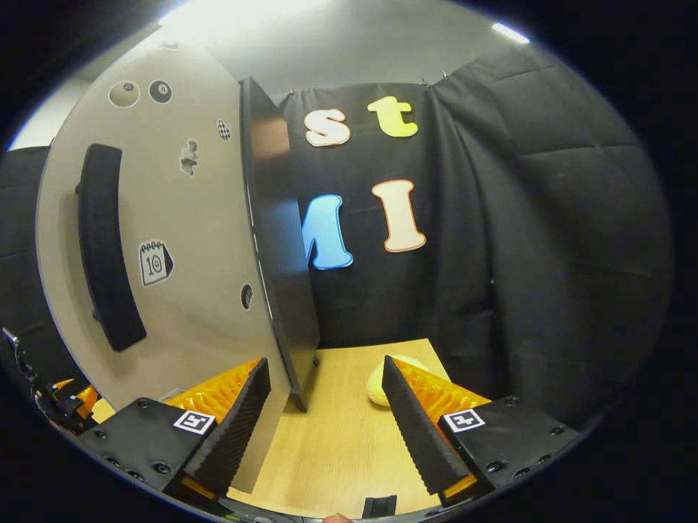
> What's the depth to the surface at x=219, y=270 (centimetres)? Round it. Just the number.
25
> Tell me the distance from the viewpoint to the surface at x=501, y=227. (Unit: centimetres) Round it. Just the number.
71
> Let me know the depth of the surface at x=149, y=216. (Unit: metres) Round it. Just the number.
0.14
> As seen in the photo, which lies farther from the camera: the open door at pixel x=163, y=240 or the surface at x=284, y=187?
surface at x=284, y=187
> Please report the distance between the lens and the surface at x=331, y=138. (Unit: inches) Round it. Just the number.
33
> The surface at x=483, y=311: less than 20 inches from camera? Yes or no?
No.
